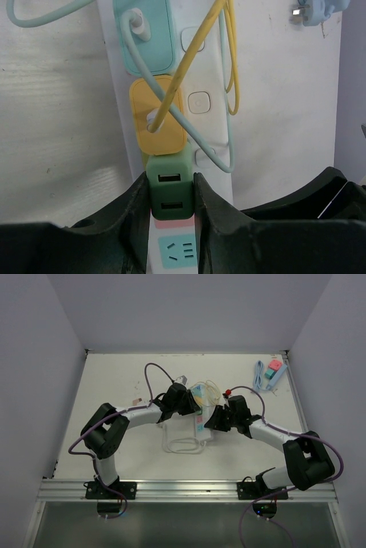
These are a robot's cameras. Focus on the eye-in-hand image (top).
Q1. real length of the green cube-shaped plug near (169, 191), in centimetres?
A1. 3.9 centimetres.

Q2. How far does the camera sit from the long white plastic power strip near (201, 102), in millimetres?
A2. 159 millimetres.

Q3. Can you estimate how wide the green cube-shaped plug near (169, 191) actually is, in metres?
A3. 0.025 metres.

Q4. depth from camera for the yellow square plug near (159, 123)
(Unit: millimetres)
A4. 112 millimetres.

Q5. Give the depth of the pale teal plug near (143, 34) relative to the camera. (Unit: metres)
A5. 0.119 metres.

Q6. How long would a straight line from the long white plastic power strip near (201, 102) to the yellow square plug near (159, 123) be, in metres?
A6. 0.055 metres.

